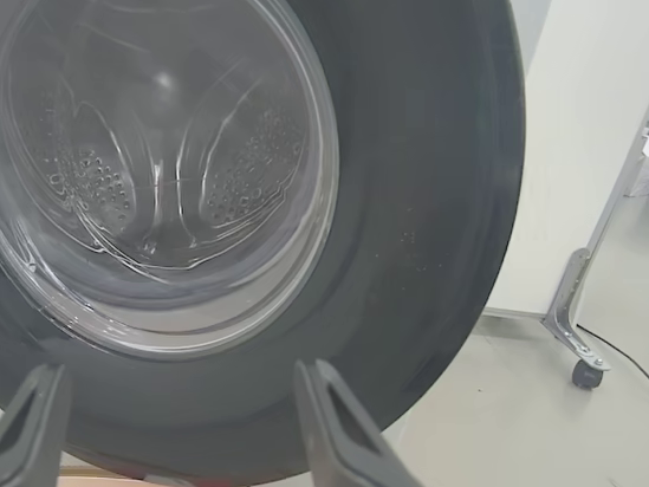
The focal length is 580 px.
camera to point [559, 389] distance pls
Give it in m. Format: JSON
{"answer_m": 1.16}

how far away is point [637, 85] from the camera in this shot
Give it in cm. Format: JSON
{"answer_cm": 115}

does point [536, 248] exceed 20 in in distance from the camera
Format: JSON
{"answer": true}

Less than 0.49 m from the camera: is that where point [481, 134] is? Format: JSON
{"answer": true}

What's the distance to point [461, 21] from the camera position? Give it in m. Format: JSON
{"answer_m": 0.28}

